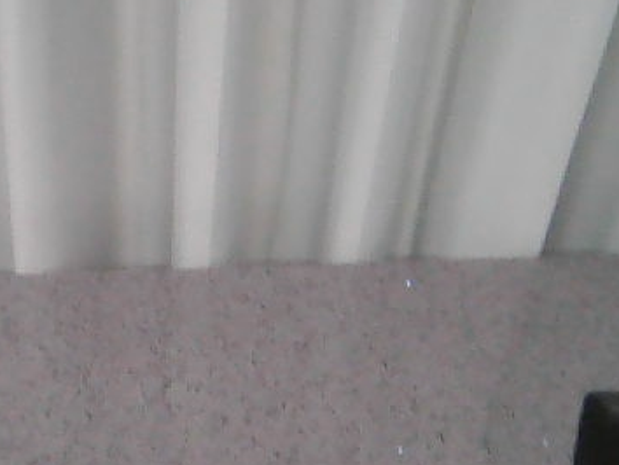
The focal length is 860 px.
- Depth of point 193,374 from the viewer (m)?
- 0.57 meters
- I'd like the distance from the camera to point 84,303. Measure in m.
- 0.63 meters
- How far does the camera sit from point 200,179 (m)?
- 0.64 meters
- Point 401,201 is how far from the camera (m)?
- 0.73 meters
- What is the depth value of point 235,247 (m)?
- 0.70 meters
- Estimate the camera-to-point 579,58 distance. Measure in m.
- 0.65 meters
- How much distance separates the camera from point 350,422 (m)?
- 0.55 meters
